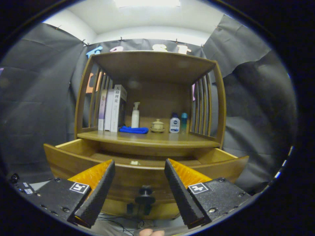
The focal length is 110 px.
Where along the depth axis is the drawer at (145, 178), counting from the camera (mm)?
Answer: 159 mm
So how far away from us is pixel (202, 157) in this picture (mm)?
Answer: 389 mm
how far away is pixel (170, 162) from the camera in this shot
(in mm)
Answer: 135 mm
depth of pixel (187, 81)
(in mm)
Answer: 593 mm
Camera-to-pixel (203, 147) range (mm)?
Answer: 314 mm
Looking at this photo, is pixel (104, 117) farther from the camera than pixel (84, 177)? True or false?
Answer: True
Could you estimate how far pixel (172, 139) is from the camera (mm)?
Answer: 393 mm
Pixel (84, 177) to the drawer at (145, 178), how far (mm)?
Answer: 115 mm
